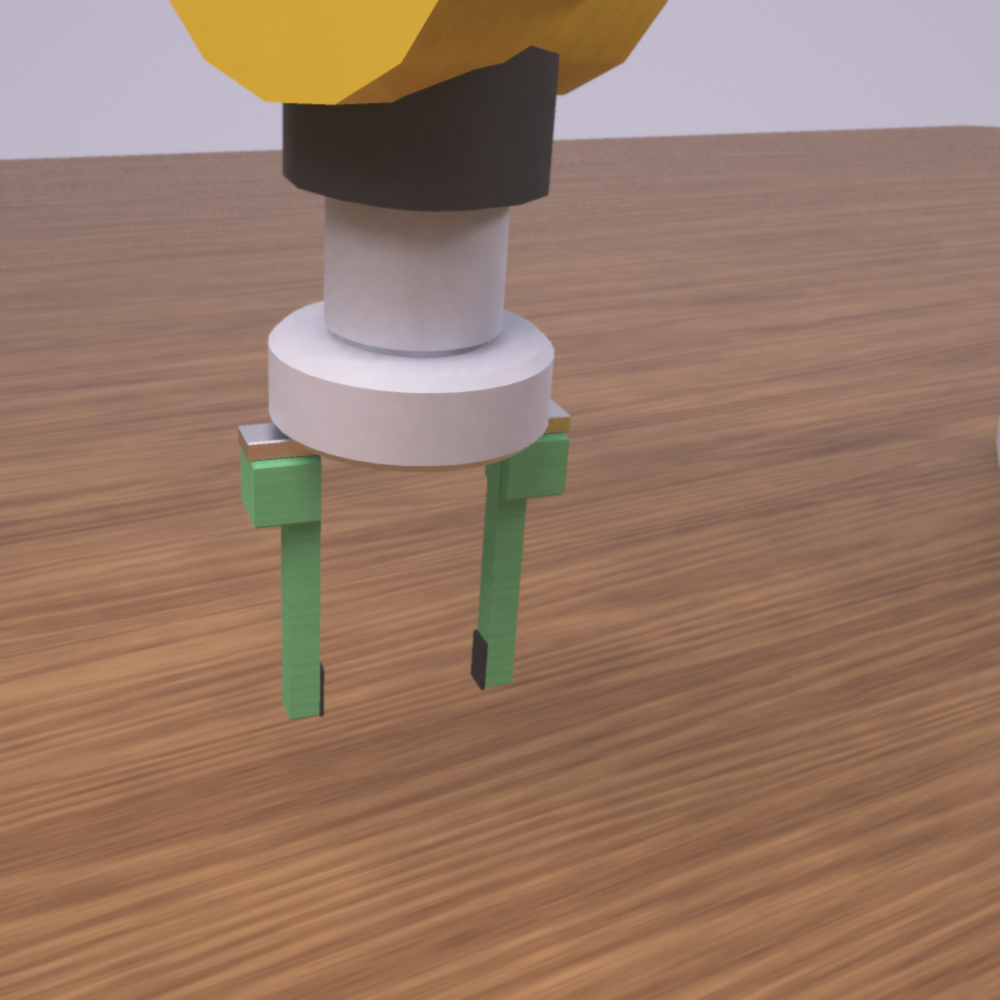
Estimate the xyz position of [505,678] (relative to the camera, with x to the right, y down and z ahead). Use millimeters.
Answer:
(2, 61, 445)

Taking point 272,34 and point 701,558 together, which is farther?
point 701,558

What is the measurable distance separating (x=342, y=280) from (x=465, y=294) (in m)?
0.034

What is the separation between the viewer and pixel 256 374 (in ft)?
4.130

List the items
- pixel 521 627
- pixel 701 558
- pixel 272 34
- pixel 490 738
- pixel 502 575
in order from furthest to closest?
pixel 701 558 → pixel 521 627 → pixel 490 738 → pixel 502 575 → pixel 272 34

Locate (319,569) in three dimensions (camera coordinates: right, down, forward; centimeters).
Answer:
(-5.5, 2.1, 40.0)

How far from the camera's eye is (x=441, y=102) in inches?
12.66

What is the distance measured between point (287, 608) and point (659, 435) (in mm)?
684

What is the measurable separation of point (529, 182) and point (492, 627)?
155 millimetres

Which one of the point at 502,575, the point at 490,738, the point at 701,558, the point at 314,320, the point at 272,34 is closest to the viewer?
the point at 272,34

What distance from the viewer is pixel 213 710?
608mm

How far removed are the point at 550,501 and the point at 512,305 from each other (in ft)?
2.486

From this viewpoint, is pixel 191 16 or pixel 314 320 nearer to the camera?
pixel 191 16

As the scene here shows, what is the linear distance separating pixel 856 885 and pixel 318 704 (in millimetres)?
212

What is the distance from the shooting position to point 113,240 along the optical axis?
2198mm

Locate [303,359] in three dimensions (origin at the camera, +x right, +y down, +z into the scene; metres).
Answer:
(-0.054, -0.039, 0.359)

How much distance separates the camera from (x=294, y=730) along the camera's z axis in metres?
0.589

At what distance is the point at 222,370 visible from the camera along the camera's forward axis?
1.275m

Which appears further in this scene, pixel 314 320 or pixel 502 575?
pixel 502 575

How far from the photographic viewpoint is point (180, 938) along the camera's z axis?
1.476 feet

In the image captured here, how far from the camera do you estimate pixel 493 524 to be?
16.54 inches

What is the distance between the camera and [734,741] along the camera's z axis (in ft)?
1.903

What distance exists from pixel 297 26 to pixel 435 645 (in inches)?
16.36
